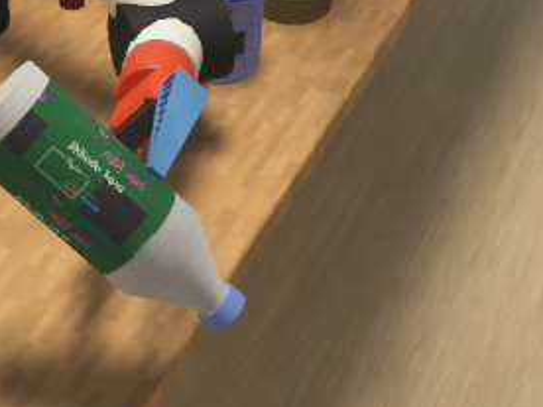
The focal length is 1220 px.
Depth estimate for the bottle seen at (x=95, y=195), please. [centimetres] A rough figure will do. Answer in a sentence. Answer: The bottle seen at (x=95, y=195) has a depth from the camera of 72 centimeters.
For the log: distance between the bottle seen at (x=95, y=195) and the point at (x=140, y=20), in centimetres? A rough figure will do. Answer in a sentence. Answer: distance from the bottle seen at (x=95, y=195) to the point at (x=140, y=20) is roughly 28 centimeters
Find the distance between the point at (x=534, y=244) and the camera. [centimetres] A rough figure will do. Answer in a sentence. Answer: The depth of the point at (x=534, y=244) is 192 centimeters.
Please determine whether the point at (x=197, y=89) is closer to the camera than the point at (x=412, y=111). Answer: yes
